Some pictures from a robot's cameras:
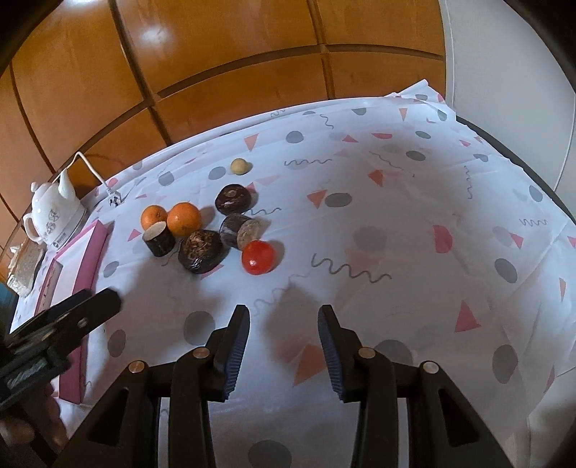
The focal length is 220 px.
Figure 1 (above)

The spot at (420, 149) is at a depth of 0.275 m.
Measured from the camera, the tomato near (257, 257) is 0.180 m away.
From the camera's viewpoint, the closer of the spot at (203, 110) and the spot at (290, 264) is the spot at (290, 264).
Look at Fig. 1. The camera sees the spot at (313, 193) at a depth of 0.250 m.
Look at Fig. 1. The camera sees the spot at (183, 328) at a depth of 0.168 m.
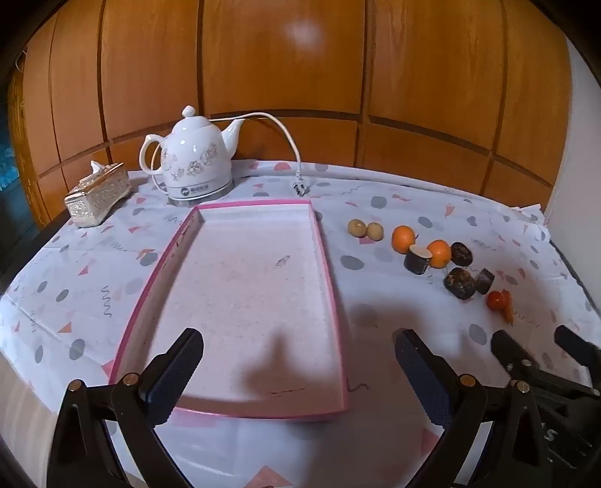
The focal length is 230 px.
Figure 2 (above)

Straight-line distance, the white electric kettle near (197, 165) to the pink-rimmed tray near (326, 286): 0.331 m.
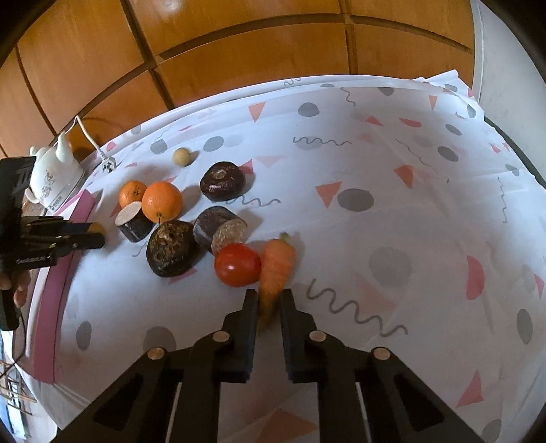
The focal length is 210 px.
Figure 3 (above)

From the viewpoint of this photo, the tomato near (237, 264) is 0.123 m away.
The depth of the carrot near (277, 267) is 0.122 m.
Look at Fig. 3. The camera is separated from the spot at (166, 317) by 0.126 m.
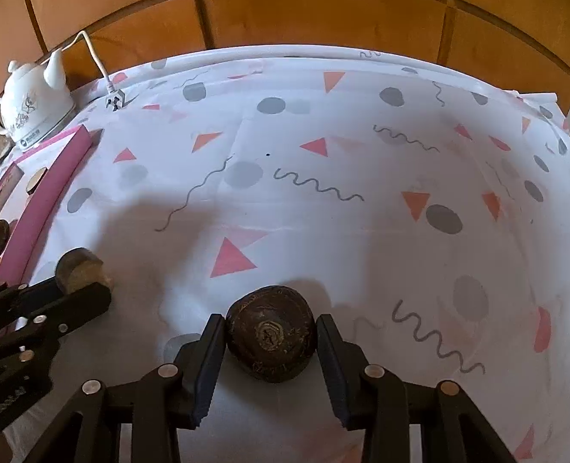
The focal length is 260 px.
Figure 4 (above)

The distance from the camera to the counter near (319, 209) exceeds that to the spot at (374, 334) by 0.052 m.
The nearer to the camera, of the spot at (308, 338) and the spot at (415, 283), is the spot at (308, 338).
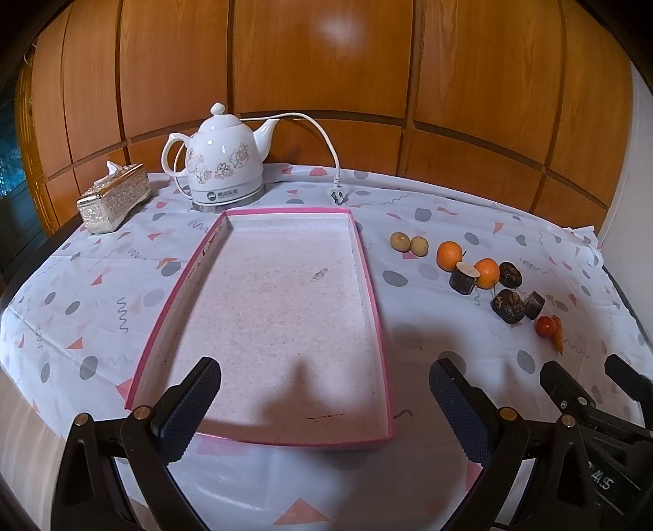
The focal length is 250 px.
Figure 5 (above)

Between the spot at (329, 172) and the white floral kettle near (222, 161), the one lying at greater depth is the spot at (329, 172).
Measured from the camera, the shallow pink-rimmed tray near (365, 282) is 0.236 m away.
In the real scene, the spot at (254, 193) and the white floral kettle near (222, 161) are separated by 0.094 m, point to point.
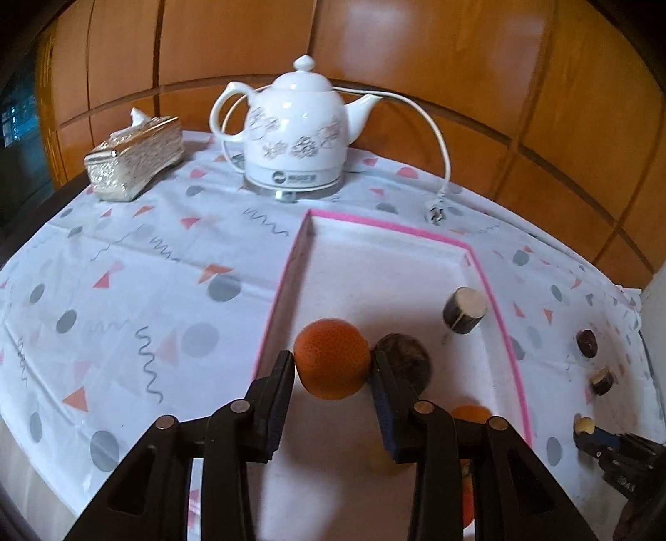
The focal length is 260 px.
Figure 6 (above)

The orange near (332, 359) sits 0.104 m from the camera.
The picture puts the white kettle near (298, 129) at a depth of 0.257 m.
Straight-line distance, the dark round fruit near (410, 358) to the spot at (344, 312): 0.070 m.
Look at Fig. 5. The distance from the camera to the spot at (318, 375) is 0.190 m.
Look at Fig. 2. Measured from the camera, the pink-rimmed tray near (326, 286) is 0.216 m away.
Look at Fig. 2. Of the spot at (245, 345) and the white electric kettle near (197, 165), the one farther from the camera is the white electric kettle near (197, 165).
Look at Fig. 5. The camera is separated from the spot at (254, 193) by 0.438 m.
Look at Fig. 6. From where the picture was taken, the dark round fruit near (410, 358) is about 0.154 m away.
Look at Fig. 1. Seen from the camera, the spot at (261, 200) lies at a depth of 0.262 m.
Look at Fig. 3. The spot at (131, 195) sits 0.192 m from the camera.
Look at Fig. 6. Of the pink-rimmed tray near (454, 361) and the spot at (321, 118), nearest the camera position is the pink-rimmed tray near (454, 361).
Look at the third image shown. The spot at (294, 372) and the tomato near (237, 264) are 0.075 m apart.
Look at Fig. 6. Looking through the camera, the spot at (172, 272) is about 0.212 m away.
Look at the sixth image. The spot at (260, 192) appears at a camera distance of 0.326 m.
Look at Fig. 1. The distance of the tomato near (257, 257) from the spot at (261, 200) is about 0.106 m.
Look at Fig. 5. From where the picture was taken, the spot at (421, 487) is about 0.122 m away.
